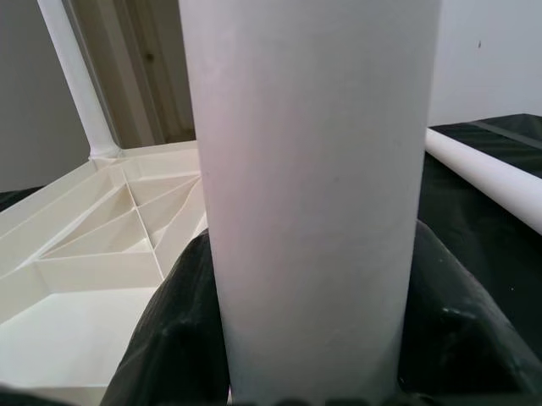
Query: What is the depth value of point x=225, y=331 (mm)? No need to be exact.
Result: About 63 mm
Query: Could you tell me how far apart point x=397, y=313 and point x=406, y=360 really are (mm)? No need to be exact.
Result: About 10 mm
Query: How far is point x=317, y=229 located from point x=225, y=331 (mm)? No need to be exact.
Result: About 27 mm
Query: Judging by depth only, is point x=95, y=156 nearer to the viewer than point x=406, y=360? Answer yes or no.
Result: No
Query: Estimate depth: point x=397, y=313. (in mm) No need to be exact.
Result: About 59 mm
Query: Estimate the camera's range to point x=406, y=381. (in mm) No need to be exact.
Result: About 63 mm
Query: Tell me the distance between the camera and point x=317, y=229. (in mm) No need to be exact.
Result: About 52 mm
